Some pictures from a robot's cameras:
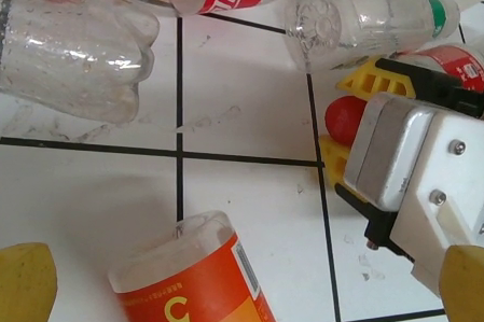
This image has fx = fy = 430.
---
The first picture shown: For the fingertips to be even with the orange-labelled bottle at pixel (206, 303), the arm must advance 4.4 centimeters.
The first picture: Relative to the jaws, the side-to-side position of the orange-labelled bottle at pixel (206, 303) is 1.5 centimeters left.
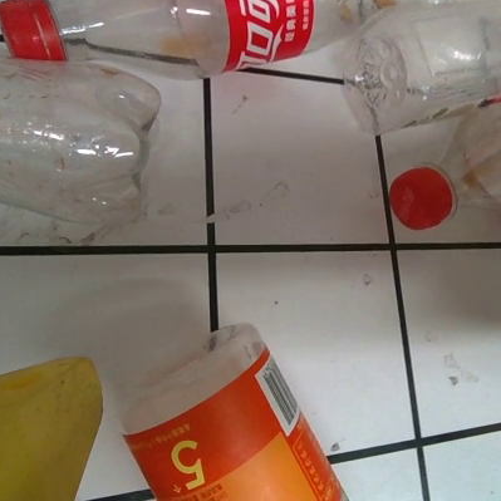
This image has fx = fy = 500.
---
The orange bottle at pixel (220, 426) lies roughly 8.0 centimeters from the fingertips.
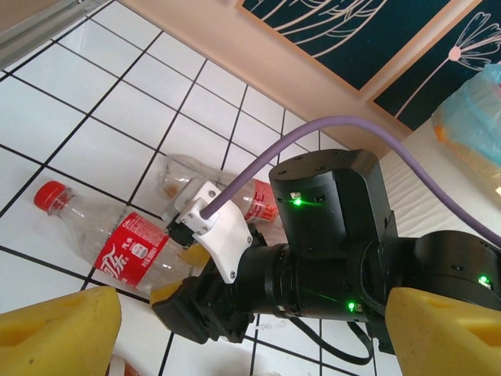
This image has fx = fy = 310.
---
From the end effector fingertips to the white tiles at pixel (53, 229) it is 29.9 centimeters.
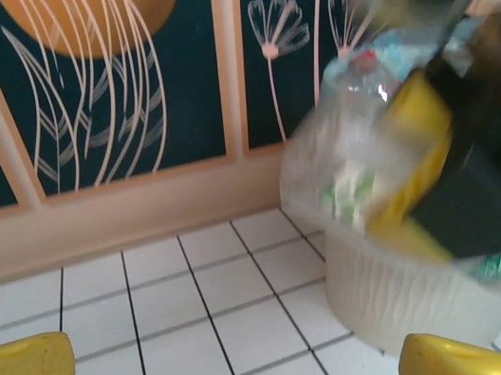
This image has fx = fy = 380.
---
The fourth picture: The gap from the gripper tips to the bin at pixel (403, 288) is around 35.0 centimeters.
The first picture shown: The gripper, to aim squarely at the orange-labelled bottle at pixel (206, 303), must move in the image down.
